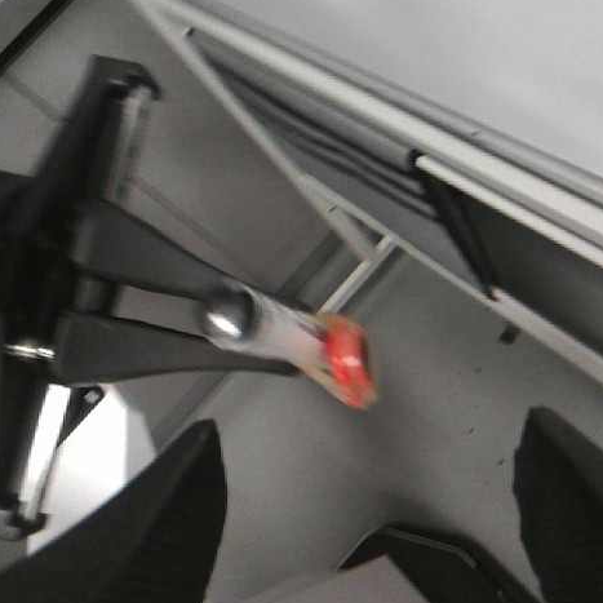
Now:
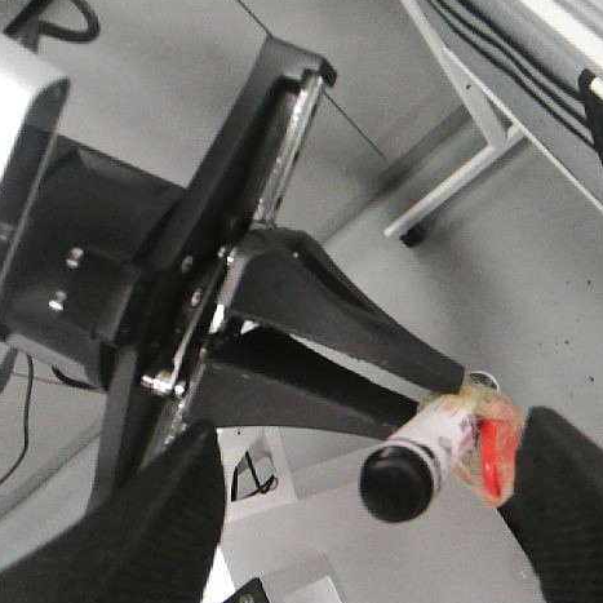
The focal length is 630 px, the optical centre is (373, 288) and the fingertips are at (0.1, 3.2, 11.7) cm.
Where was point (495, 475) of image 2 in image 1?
[343, 367]
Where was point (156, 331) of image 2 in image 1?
[21, 301]
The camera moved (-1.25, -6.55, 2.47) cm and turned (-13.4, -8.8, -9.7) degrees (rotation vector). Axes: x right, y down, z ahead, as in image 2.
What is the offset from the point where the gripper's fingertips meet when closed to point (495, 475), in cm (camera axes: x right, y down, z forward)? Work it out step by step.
Same point in image 1: (343, 367)
Lens distortion: small
Without the rotation = (343, 367) rotated by (13.4, 8.8, 9.7) degrees = (440, 221)
Disparity in y = 221 - 475 = -254 px
Pixels from centre = 221 - 288 = -67 px
Depth = (focal length * move down - pixels from centre * move ahead) / disparity = (630 * (-6.55) - (-67) * 2.47) / (-254) = (-4126.5 - (-165.49)) / (-254) = -3961.01 / (-254) = 15.6 cm
Right of the camera = (x - centre x) * depth / focal length = (495 - 373) * 15.6 / 630 = 3.0 cm
Down from the camera = (y - centre y) * depth / focal length = (475 - 288) * 15.6 / 630 = 4.6 cm
Offset = (right, down, depth) - fingertips = (3.0, 4.6, 15.6) - (0.1, 3.2, 11.7) = (2.9, 1.4, 3.9) cm
Between the fingers? no
